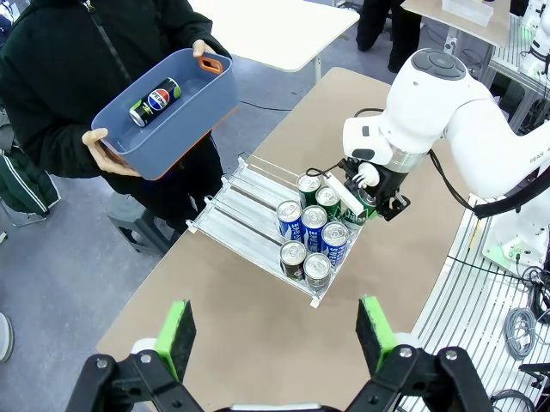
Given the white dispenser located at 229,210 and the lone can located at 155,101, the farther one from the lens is the white dispenser.
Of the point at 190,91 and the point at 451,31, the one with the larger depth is the point at 451,31.
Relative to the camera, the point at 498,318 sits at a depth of 68 cm.
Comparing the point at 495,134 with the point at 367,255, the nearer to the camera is the point at 495,134.
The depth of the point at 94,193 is 205 cm.
